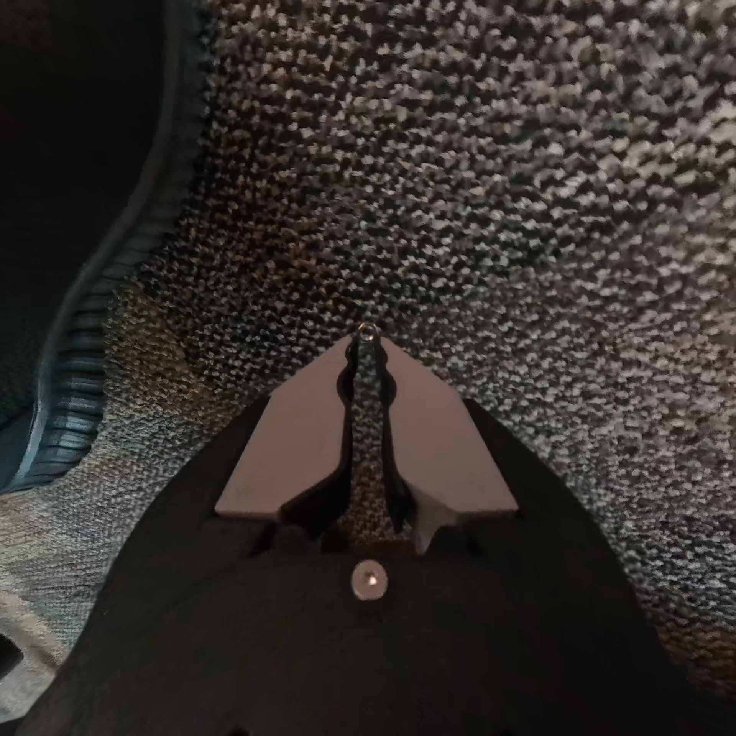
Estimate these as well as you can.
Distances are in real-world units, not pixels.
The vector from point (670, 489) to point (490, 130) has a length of 19 cm.
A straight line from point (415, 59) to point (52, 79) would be 13 cm long.
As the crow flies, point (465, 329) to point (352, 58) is 12 cm.
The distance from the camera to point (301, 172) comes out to 15 cm.
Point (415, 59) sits 12 cm from the camera.
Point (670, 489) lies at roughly 15 cm from the camera.
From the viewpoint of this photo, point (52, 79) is 11 cm away.
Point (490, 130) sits 12 cm from the camera.
